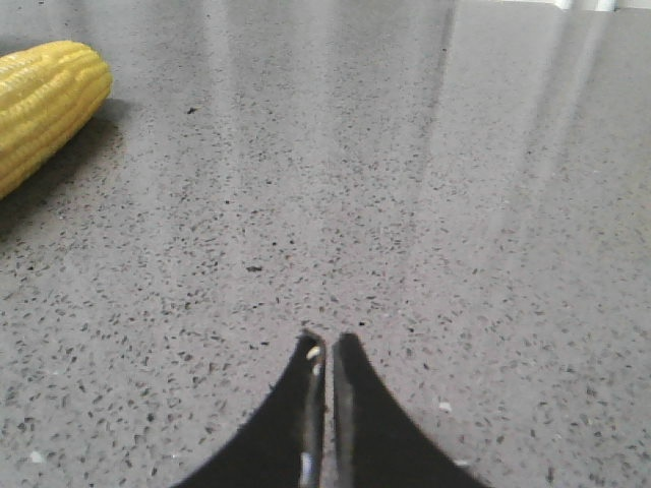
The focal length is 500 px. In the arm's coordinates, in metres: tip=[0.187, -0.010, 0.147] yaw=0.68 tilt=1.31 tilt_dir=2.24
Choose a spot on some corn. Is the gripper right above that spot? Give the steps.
Corn: at (46, 98)
Going straight down, the gripper lands at: (326, 460)
Offset right in the picture ≈ -0.131 m
Offset up in the picture ≈ 0.153 m
Picture right, in the arm's axes = (cos(yaw), sin(yaw)) = (cos(0.68), sin(0.68)) = (0.778, 0.629)
Picture up, in the arm's axes = (-sin(yaw), cos(yaw)) = (-0.629, 0.778)
Move = offset right × picture right + offset up × picture up = -0.131 × (0.778, 0.629) + 0.153 × (-0.629, 0.778) = (-0.198, 0.037) m
Target = tip + move = (0.187, -0.010) + (-0.198, 0.037) = (-0.011, 0.027) m
Length of the move = √((-0.198)² + 0.037²) = 0.201 m
Lined up (within 0.02 m)? 0.201 ≥ 0.02, so no
